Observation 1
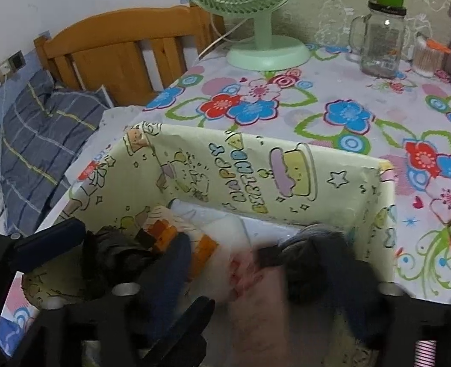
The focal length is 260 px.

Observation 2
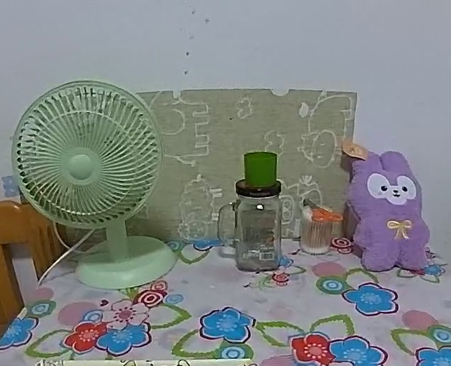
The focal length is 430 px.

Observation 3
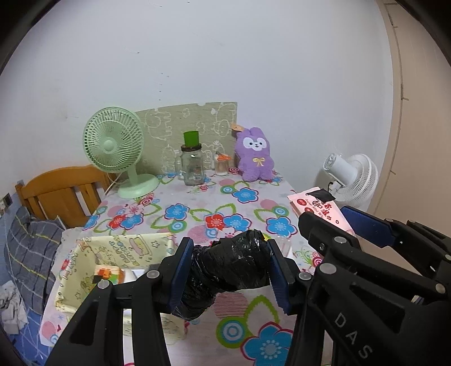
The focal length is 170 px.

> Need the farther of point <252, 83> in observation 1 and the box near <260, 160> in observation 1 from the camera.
point <252, 83> in observation 1
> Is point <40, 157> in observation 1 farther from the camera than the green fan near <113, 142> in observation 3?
yes
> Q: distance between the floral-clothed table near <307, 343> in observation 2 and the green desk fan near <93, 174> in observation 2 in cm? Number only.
35.4
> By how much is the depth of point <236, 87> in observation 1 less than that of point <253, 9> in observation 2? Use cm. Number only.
30.1
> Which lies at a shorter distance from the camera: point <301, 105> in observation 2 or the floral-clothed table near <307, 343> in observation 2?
floral-clothed table near <307, 343> in observation 2
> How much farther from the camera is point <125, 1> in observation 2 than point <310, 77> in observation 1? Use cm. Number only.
30.0
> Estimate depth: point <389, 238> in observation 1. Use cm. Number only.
10.9
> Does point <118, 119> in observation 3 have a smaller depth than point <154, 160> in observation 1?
no
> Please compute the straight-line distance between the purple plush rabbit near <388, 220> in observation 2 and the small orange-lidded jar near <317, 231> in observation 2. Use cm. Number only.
12.5
